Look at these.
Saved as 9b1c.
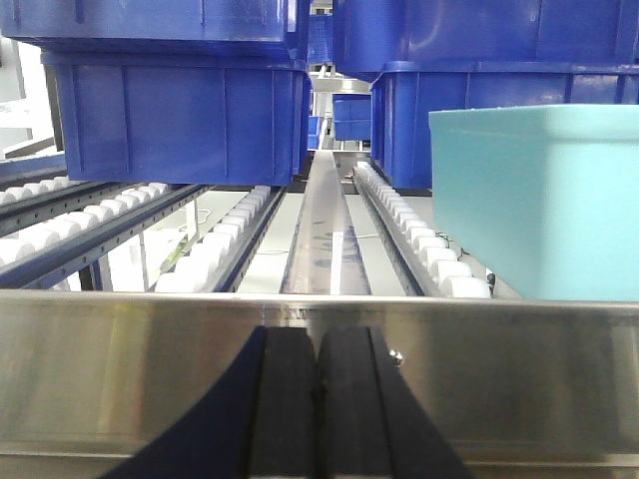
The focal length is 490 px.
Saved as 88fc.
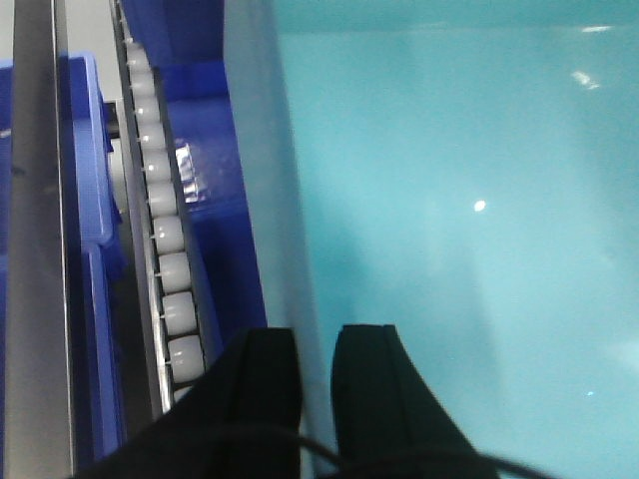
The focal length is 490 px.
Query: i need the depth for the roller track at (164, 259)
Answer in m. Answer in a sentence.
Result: The roller track at (164, 259) lies at roughly 0.420 metres from the camera.
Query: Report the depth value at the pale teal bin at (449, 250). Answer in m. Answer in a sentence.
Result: Seen from the camera, the pale teal bin at (449, 250) lies at a depth of 0.216 metres.
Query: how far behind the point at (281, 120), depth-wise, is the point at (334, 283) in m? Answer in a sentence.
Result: The range offset of the point at (334, 283) beyond the point at (281, 120) is 0.098 metres.
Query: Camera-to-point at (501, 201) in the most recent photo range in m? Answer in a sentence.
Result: Seen from the camera, the point at (501, 201) in the most recent photo lies at a depth of 0.220 metres.
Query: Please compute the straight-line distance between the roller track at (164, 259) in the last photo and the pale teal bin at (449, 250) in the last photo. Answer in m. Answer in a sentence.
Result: distance from the roller track at (164, 259) in the last photo to the pale teal bin at (449, 250) in the last photo is roughly 0.275 metres
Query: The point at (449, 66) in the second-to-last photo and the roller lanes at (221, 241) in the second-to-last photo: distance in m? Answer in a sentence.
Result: The point at (449, 66) in the second-to-last photo and the roller lanes at (221, 241) in the second-to-last photo are 0.398 metres apart.
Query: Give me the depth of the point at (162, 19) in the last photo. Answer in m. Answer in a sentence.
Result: The photo places the point at (162, 19) in the last photo at a depth of 0.456 metres.
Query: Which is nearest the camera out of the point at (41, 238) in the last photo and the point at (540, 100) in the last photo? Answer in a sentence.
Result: Of the point at (41, 238) in the last photo and the point at (540, 100) in the last photo, the lower depth value goes to the point at (540, 100) in the last photo.
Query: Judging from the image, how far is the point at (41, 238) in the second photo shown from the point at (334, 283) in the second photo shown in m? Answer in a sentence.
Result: The point at (41, 238) in the second photo shown and the point at (334, 283) in the second photo shown sit about 0.241 metres from each other.
